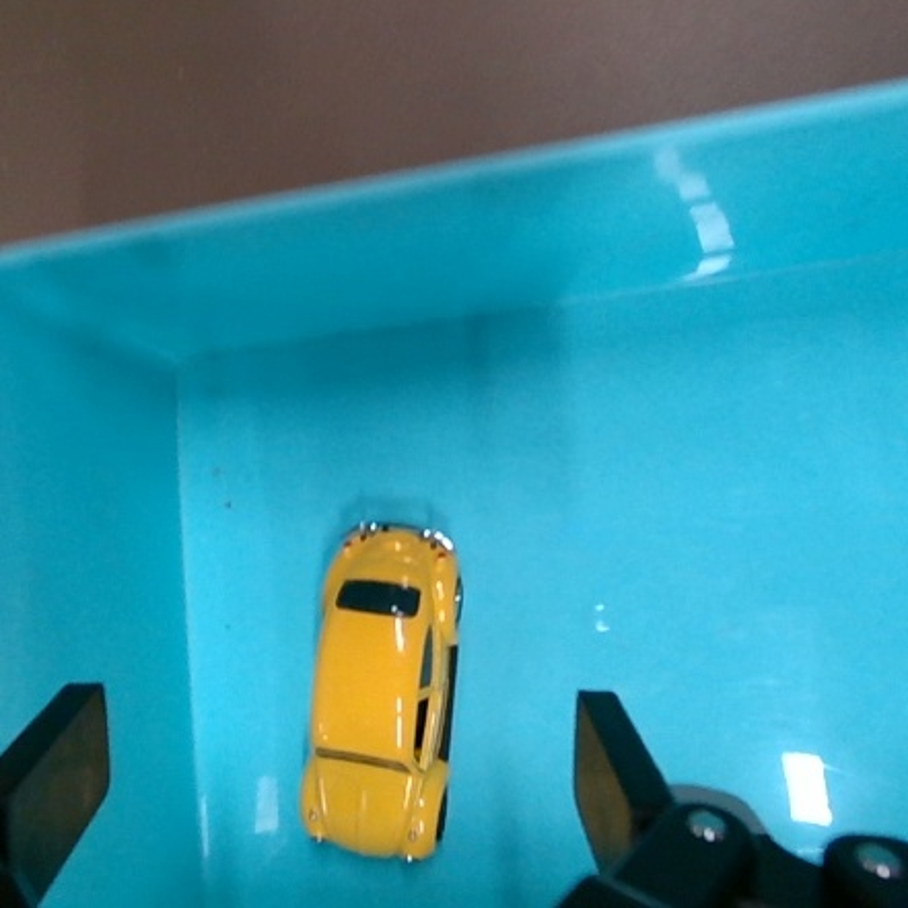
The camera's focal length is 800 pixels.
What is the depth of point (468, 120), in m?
0.298
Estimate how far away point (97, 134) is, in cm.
33.6
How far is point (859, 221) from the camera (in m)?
0.237
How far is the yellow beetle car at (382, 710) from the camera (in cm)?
25.8
